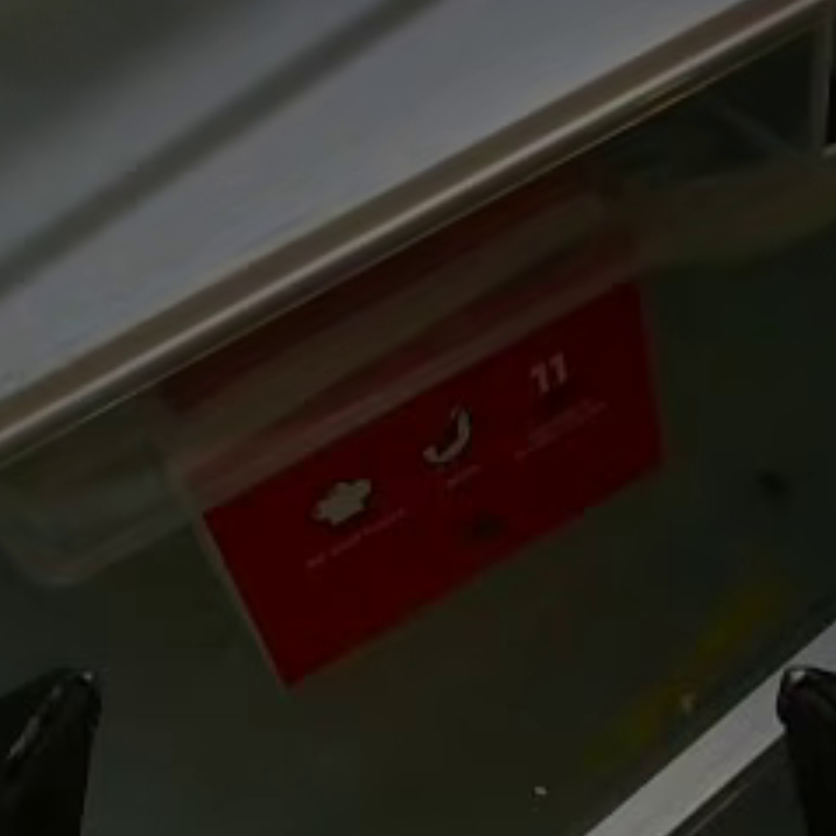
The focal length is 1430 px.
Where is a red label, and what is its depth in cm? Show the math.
Location: (355, 536)
Opposite edges: (245, 600), (648, 375)
Size in pixels = √((648 - 245)² + (600 - 375)²) = 462 px
Actual size ≈ 10.7 cm
Distance from the camera = focal length × actual size / size in pixels = 1430 × 10.7 / 462 = 33.1 cm
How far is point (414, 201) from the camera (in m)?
0.249
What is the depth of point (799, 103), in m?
0.298
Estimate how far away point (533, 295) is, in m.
0.297
